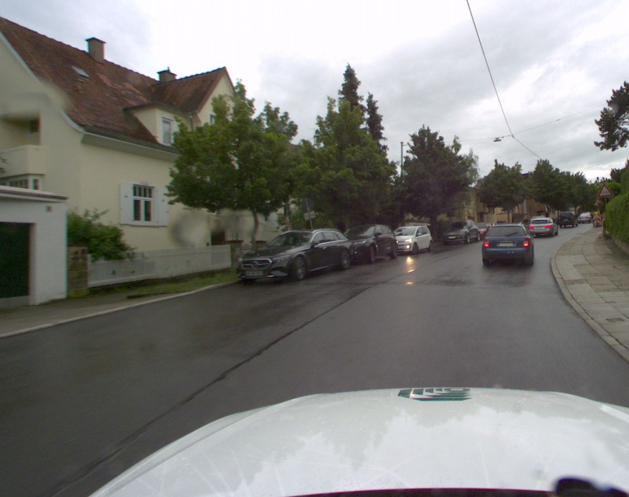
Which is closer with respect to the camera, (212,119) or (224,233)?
(212,119)

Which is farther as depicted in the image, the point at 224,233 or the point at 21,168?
the point at 224,233

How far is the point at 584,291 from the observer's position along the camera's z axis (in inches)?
317

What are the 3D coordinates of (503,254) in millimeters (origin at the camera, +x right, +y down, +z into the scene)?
(5971, 221, 12964)

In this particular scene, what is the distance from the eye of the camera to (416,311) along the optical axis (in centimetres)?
744

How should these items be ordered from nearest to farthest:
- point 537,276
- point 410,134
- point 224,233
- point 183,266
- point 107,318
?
point 107,318, point 537,276, point 183,266, point 224,233, point 410,134

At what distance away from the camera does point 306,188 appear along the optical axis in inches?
835

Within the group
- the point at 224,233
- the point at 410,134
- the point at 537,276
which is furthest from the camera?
the point at 410,134

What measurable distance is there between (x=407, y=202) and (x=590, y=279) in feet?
74.4

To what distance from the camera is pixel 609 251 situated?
13828 mm

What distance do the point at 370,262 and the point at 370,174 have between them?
5.61 metres

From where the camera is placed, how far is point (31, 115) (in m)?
21.9

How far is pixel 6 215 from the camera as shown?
44.8 feet

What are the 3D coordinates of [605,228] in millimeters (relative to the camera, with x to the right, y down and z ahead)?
(15026, -964, 19894)

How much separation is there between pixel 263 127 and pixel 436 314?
36.3 ft

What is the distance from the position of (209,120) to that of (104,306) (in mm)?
7056

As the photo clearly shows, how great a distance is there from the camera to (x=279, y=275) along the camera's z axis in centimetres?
1301

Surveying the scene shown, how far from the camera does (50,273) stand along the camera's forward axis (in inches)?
569

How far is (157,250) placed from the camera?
2114 centimetres

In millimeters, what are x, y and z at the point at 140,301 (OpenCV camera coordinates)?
(-3771, 1168, 11691)

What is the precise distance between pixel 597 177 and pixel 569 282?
19401 mm

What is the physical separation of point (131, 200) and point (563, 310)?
17.8 m
